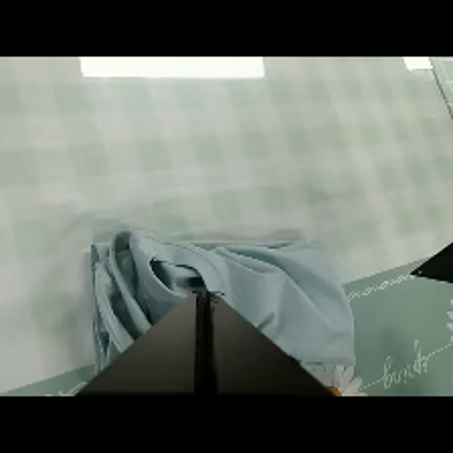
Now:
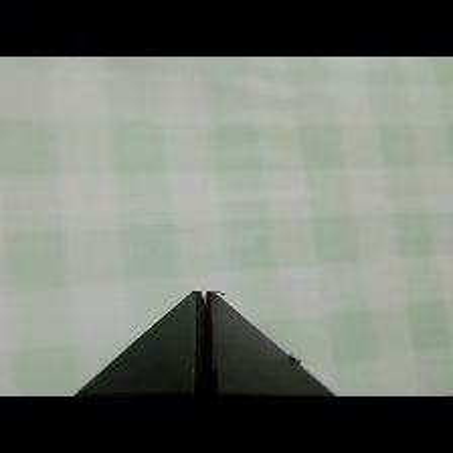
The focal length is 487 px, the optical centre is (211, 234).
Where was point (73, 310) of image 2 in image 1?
out of view
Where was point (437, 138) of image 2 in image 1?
[184, 146]
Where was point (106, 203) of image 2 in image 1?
out of view
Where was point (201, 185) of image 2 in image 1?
out of view
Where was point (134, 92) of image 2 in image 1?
out of view
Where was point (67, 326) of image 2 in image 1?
out of view
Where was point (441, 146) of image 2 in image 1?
[188, 152]
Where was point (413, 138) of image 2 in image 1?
[164, 148]
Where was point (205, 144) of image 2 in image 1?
out of view
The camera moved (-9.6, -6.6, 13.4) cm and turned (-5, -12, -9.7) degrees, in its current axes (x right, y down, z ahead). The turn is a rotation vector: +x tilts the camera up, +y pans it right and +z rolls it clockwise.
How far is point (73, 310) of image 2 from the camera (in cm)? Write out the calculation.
Same point in image 1: out of view, so can't triangulate
Depth: about 32.8 cm
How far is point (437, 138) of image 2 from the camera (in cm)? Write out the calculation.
Same point in image 1: (184, 146)
Lens distortion: small
Without the rotation = (184, 146) rotated by (5, 12, 9.7) degrees = (306, 105)
Parallax in x = 306 - 437 = -131 px
Pixels from centre = 306 - 211 = 95 px
Depth = (focal length * move right - pixels from centre * move ahead) / parallax = (487 * (-9.6) - 95 * 13.4) / (-131) = (-4675.2 - 1273) / (-131) = -5948.2 / (-131) = 45.4 cm
